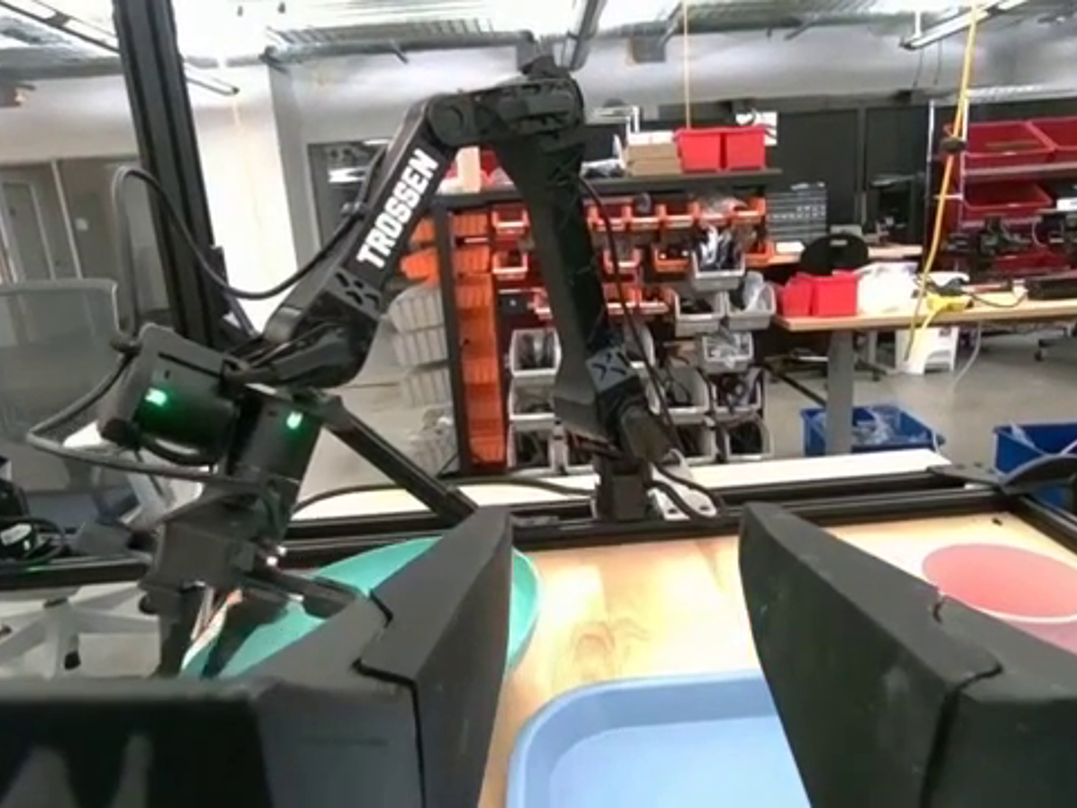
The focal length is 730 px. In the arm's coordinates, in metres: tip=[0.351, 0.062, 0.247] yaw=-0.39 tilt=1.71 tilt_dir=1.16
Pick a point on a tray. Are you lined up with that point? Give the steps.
Tray: at (651, 741)
Spot straight below the gripper: below the picture
Gap right in the picture ≈ 0.024 m
Gap up in the picture ≈ 0.267 m
Picture right, in the arm's axes = (cos(yaw), sin(yaw)) = (cos(-0.39), sin(-0.39)) = (0.925, -0.380)
Picture up, in the arm's axes = (-sin(yaw), cos(yaw)) = (0.380, 0.925)
Move = gap right × picture right + gap up × picture up = 0.024 × (0.925, -0.380) + 0.267 × (0.380, 0.925) = (0.124, 0.238) m
New position = tip + move = (0.351, 0.062) + (0.124, 0.238) = (0.475, 0.300) m
Length of the move = √(0.124² + 0.238²) = 0.268 m
Lined up (within 0.02 m)? 0.268 ≥ 0.02, so no
